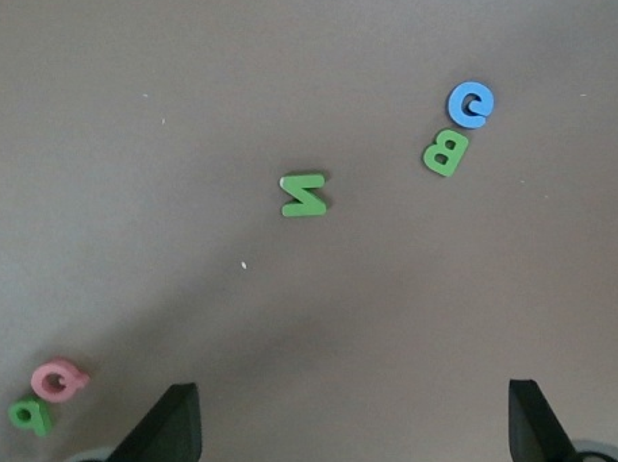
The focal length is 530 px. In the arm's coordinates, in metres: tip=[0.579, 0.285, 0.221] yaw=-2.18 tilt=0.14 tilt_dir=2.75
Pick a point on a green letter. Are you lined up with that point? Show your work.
Green letter: pixel (444, 154)
Where the gripper would land: (360, 205)
Gap right in the picture: about 0.061 m
Gap up in the picture: about 0.037 m
Picture right, in the arm's axes = (cos(yaw), sin(yaw)) = (cos(-2.18), sin(-2.18)) = (-0.572, -0.820)
Picture up, in the arm's axes = (-sin(yaw), cos(yaw)) = (0.820, -0.572)
Move = gap right * picture right + gap up * picture up = 0.061 * (-0.572, -0.820) + 0.037 * (0.820, -0.572) = (-0.005, -0.071) m
New position = tip + move = (0.579, 0.285) + (-0.005, -0.071) = (0.574, 0.214) m
Length of the move = sqrt((-0.005)^2 + (-0.071)^2) = 0.071 m
Lined up (within 0.02 m)? 0.071 >= 0.02, so no
